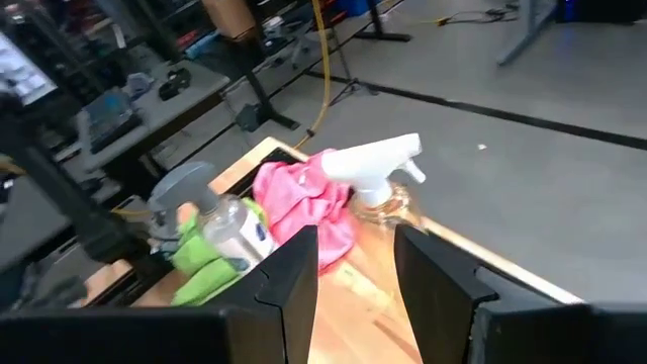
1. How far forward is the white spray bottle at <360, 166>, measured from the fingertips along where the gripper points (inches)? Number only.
7.0
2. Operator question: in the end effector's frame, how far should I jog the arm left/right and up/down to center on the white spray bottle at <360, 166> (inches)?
0.6 right, 1.2 down
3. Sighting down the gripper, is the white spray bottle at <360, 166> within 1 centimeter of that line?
No
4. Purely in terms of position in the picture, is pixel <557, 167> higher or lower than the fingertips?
Higher
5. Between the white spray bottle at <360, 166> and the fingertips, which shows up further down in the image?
The fingertips
